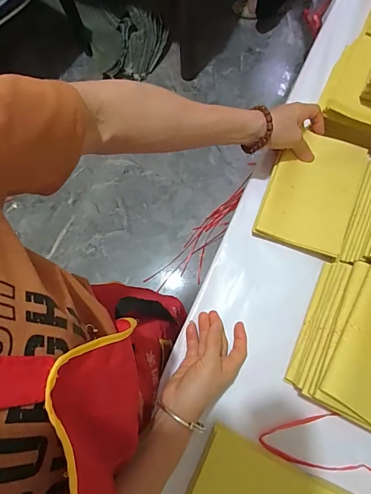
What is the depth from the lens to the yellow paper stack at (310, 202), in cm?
47.5
